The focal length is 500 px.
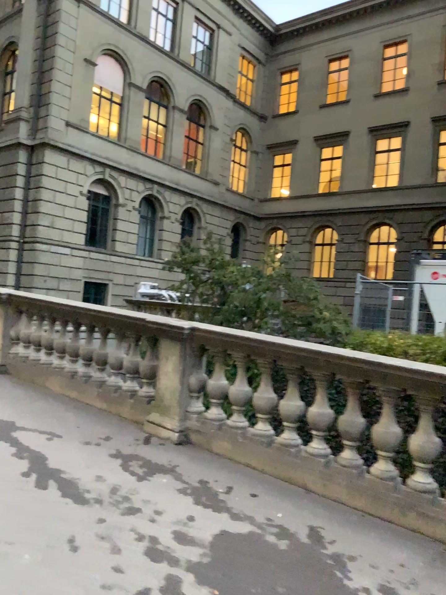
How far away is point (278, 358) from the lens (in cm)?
389

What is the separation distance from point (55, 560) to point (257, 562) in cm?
105

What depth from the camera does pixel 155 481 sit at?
11.6ft

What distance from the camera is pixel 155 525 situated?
2.94 m

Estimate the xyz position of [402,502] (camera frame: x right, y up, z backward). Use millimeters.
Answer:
(1174, -1378, -3234)

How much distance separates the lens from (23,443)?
398 centimetres

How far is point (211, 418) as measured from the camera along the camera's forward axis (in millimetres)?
4262

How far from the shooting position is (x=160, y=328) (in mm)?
4613

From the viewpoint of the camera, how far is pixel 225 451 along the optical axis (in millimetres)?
4109

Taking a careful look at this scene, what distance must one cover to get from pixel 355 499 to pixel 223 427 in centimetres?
123

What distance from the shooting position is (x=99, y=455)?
3.89m

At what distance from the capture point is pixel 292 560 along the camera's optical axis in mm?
2717

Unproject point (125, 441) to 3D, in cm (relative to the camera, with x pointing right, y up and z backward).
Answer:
(-83, -129, -423)

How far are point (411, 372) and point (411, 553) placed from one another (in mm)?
1062

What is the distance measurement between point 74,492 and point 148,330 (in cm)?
185

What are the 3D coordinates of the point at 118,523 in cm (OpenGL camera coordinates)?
(-61, -137, -292)

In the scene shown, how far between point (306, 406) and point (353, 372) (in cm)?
51
